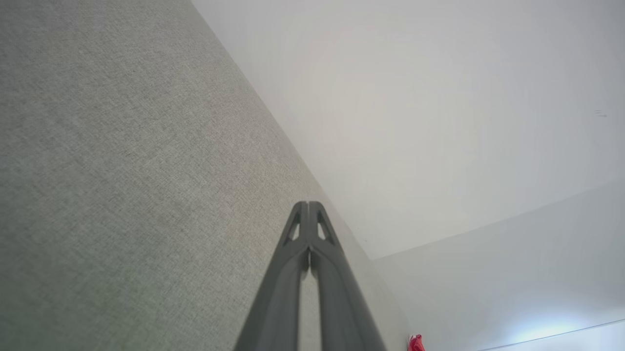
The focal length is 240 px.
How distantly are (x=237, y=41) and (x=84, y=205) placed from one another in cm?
50.6

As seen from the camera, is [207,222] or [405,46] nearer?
[207,222]

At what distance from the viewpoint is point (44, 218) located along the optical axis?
11.7 cm

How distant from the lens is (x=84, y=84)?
160mm

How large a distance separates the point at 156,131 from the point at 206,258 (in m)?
0.11

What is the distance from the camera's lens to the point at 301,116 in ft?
2.01

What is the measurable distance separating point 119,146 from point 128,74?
0.07 meters

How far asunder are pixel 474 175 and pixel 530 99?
0.21 meters

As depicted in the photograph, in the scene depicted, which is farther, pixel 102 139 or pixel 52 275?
pixel 102 139

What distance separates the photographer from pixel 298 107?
0.60 m

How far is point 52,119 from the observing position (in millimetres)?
135

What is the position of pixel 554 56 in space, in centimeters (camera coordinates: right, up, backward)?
(43.7, 20.1, -40.7)

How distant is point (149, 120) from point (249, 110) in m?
0.17

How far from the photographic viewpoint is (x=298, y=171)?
0.39 meters

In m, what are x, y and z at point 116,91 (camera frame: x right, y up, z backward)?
(-0.149, 0.059, -0.179)

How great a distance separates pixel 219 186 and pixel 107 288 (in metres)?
0.11

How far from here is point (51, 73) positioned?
144 mm

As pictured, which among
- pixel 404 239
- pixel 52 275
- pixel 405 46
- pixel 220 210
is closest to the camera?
pixel 52 275

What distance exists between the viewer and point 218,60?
1.138 feet

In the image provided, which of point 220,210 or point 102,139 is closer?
point 102,139

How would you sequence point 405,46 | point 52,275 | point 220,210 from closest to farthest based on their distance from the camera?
point 52,275, point 220,210, point 405,46

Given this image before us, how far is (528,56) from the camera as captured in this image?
0.41 meters

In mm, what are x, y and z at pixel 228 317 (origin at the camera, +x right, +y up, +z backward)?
(-62, -112, -179)
